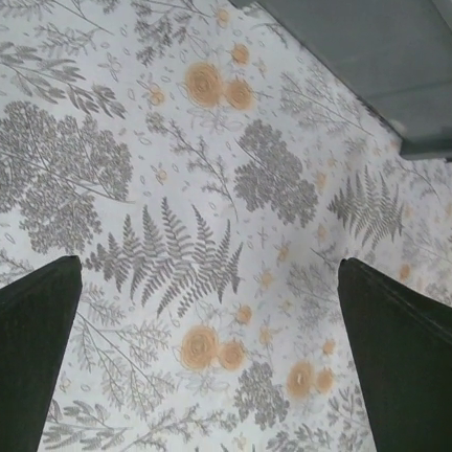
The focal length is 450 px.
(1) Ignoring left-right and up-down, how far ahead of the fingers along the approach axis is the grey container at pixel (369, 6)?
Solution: Approx. 11.7 inches
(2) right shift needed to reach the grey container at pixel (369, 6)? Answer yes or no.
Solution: Yes
